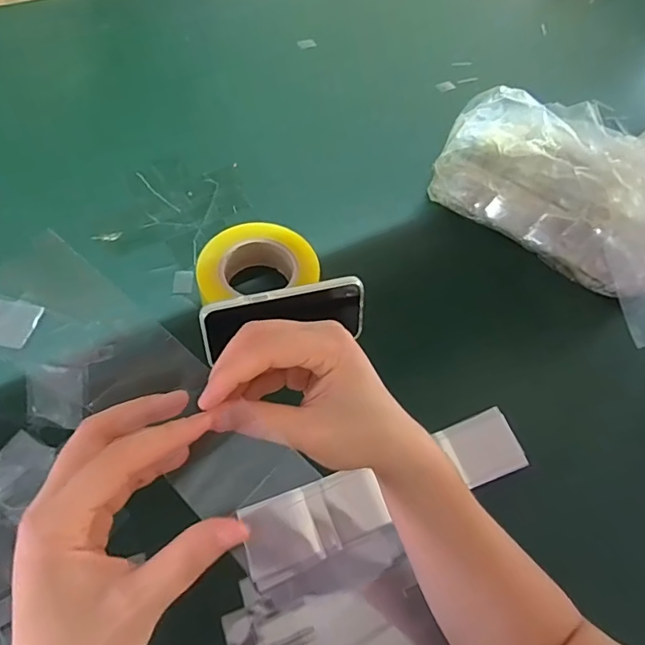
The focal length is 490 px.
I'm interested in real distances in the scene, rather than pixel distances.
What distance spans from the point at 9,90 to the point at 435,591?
2.945ft

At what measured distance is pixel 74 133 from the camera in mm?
801

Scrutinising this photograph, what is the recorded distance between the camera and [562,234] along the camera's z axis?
23.52 inches

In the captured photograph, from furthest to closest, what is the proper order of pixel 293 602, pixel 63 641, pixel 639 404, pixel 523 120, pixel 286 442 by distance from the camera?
1. pixel 523 120
2. pixel 639 404
3. pixel 293 602
4. pixel 286 442
5. pixel 63 641

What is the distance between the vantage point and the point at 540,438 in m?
0.757

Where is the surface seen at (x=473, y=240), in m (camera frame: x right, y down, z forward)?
(0.224, -0.124, 0.737)

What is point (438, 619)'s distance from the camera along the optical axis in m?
0.356

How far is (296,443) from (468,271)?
57.7 cm

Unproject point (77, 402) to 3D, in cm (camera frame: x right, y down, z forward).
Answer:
(-21.7, 7.0, 43.1)

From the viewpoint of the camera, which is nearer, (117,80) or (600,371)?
(600,371)

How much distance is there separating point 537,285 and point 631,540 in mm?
363

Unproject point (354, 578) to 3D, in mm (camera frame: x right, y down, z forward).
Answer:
(26, 219, 434)

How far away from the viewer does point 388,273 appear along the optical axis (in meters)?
0.859

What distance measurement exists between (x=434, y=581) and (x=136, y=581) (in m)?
0.209

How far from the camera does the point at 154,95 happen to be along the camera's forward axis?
33.31 inches

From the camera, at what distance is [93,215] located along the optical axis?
82.9cm

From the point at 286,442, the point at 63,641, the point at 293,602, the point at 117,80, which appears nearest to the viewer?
the point at 63,641

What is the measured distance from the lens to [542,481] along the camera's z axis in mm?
765

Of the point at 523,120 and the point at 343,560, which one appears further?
the point at 523,120

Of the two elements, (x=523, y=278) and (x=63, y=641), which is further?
(x=523, y=278)

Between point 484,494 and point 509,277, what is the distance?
1.195 ft

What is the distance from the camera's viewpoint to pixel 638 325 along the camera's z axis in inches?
22.49

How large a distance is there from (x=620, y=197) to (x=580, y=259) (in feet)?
0.289
